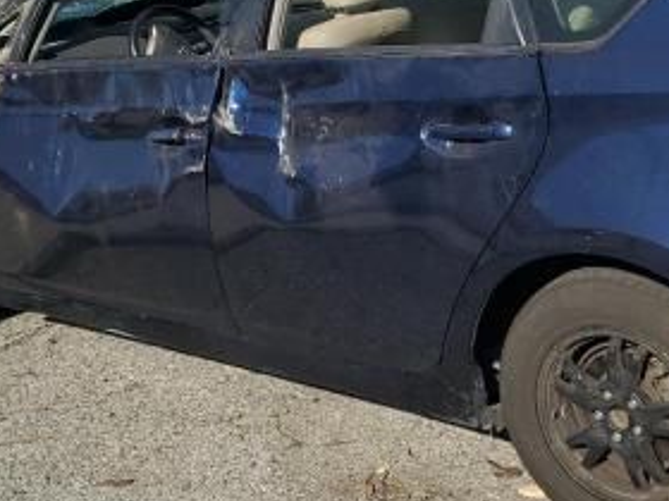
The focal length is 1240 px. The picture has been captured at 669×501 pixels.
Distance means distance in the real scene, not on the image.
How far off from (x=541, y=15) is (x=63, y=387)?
2181 mm

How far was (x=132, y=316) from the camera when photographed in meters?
3.84

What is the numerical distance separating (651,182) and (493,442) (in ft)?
4.05

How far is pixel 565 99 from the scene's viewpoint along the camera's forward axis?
272 centimetres

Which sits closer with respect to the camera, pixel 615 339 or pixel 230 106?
pixel 615 339

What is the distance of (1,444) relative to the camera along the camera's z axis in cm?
386

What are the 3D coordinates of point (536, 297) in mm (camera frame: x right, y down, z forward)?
(471, 110, 2880)

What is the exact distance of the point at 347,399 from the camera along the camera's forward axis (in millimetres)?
3932

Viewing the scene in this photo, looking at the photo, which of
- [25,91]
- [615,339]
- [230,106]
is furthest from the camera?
[25,91]

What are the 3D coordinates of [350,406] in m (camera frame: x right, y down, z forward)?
(0.05, 0.48, 3.88)

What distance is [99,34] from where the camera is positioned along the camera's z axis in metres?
3.98

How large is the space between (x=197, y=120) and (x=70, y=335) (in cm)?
154

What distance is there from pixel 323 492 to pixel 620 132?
133cm

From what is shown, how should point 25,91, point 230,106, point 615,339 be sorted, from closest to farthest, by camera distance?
1. point 615,339
2. point 230,106
3. point 25,91

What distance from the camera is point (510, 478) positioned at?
3.34 metres

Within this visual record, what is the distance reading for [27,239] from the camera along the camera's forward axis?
4066 mm

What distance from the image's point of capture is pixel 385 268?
310 centimetres

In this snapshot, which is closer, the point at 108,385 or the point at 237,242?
the point at 237,242

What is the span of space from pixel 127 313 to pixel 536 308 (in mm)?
1455

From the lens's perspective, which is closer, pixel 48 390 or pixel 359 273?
pixel 359 273

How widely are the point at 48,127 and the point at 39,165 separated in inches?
4.9

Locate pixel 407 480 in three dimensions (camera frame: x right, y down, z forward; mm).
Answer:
(200, 615, 3391)

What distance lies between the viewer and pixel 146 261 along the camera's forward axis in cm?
369
